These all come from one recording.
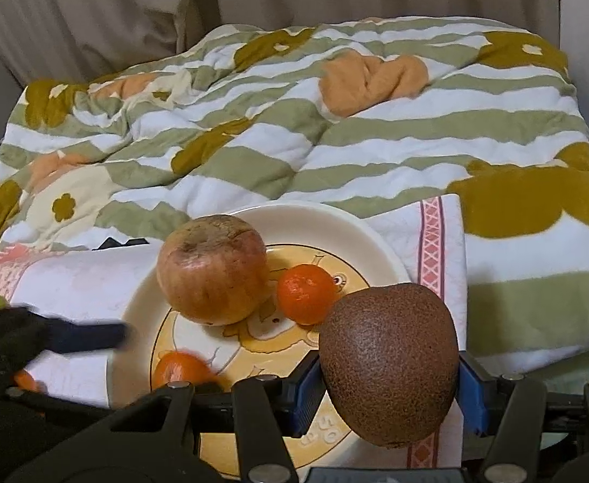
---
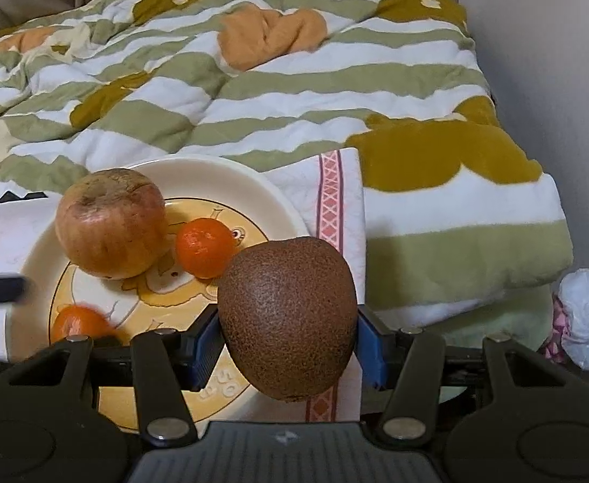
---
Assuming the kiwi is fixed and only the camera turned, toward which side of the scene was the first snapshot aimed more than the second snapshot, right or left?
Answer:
Left.
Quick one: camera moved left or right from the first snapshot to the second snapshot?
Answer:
Right.
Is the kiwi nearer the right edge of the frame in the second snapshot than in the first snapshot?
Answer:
No.
